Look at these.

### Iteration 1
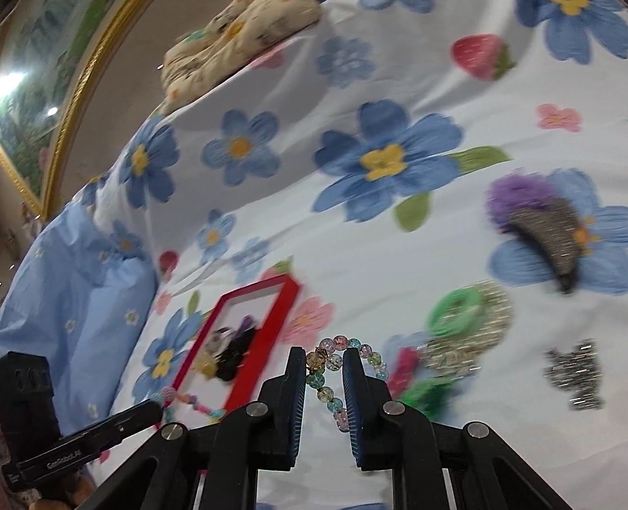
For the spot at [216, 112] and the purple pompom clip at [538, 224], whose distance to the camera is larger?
spot at [216, 112]
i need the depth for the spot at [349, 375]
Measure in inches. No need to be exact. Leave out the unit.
4
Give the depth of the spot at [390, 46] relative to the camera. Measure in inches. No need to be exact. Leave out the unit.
15

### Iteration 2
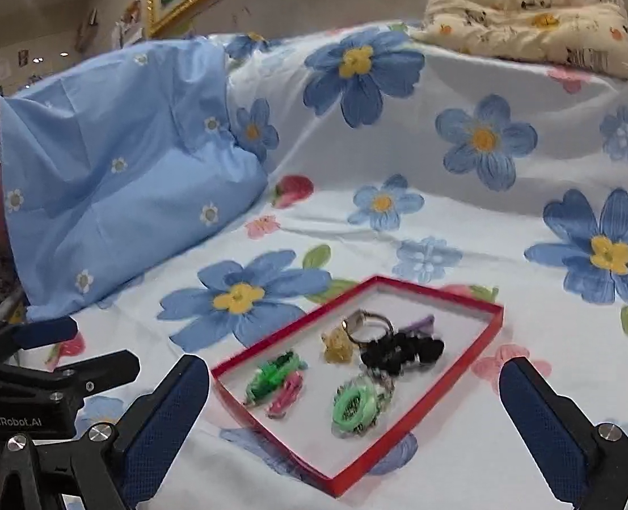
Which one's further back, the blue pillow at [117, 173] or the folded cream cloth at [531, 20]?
blue pillow
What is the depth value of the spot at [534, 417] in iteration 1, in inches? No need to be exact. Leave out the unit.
4
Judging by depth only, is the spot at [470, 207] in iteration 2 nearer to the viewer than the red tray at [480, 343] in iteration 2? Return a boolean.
false
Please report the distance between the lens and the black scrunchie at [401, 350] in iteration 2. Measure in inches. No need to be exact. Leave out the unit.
14
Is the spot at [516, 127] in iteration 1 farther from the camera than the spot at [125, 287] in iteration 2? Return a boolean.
false
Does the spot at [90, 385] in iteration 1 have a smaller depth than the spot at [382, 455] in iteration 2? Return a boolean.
false
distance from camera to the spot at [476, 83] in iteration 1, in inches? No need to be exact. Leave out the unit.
14
